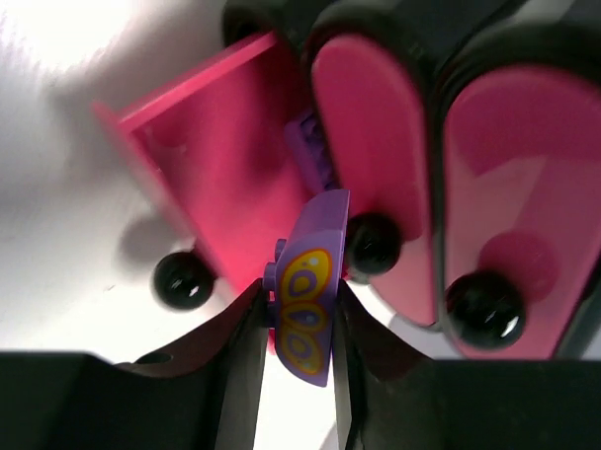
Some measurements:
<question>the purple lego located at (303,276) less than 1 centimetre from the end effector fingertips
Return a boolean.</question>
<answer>false</answer>
